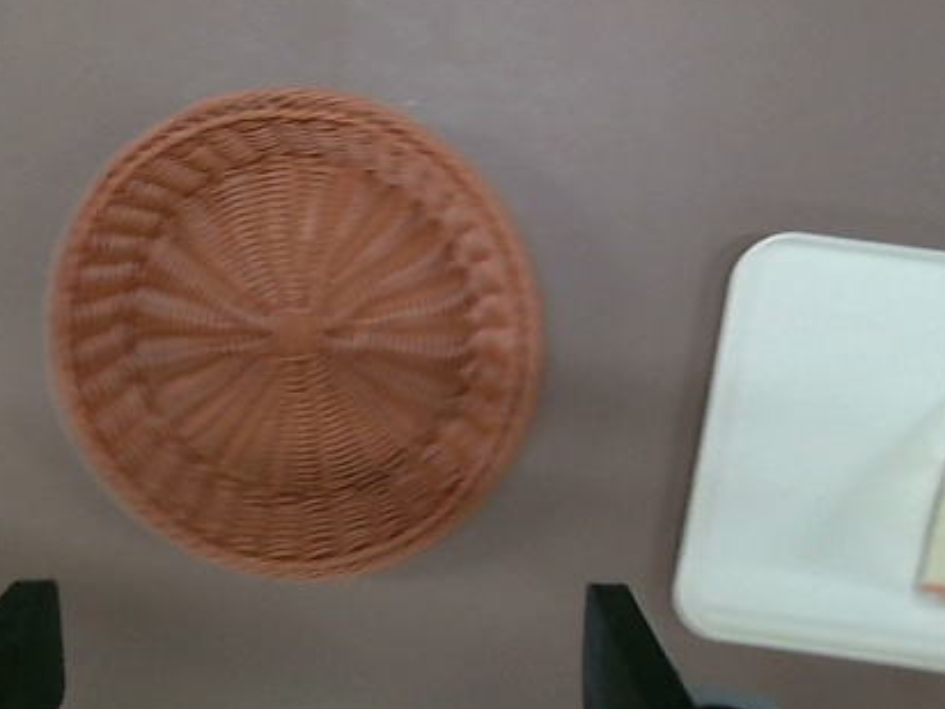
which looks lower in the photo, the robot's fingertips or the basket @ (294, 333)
In the photo, the robot's fingertips appear lower than the basket @ (294, 333).

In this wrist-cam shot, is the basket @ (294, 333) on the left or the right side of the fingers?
Going by the photo, left.

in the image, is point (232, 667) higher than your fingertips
No.

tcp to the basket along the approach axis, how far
39.9 centimeters more.

